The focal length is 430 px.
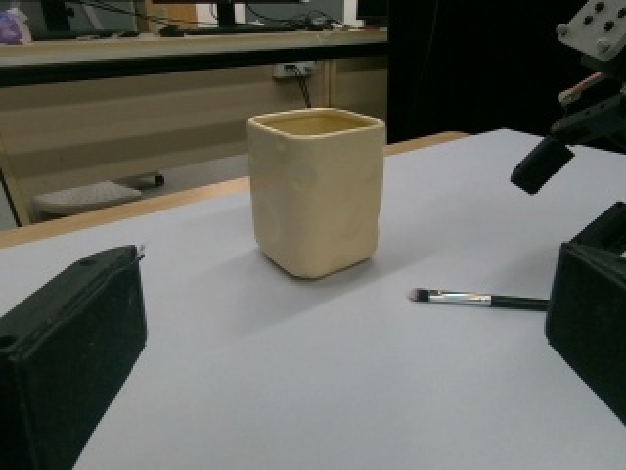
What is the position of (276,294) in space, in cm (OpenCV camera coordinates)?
(-2.6, 4.3, 30.5)

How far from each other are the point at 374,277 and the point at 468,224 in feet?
0.445

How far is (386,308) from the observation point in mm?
290

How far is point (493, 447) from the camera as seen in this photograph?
196 mm

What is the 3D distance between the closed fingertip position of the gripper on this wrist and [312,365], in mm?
145

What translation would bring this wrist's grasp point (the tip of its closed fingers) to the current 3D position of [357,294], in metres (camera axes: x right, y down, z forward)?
(0.025, 0.035, 0.191)

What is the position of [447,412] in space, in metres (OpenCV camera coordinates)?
(0.067, 0.089, 0.214)

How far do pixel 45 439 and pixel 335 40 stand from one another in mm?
1706

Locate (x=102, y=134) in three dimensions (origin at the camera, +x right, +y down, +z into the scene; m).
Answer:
(-0.670, -0.321, 1.327)

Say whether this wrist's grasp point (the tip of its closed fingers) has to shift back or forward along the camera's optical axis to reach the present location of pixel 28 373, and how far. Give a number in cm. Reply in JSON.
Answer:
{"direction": "back", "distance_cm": 5.9}

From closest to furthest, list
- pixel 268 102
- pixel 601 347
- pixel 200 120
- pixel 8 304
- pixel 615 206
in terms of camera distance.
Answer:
pixel 601 347, pixel 615 206, pixel 8 304, pixel 200 120, pixel 268 102

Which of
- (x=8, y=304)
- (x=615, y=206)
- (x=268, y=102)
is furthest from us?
(x=268, y=102)

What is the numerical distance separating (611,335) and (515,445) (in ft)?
0.500

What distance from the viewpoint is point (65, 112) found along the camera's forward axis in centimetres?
124.6

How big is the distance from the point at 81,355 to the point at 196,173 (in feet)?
7.432

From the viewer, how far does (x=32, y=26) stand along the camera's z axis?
1535mm

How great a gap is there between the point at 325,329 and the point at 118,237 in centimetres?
22.7

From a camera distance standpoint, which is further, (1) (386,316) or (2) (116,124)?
(2) (116,124)

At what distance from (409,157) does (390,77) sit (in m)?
1.091

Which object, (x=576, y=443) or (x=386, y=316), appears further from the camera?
(x=386, y=316)

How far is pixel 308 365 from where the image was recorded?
9.55 inches

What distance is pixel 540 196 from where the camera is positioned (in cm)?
46.1

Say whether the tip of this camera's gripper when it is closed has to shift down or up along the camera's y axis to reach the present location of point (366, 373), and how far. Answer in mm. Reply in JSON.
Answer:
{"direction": "down", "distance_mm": 69}

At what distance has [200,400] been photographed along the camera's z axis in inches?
8.64

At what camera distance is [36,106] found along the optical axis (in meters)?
1.198

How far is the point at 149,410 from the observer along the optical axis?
0.213 m
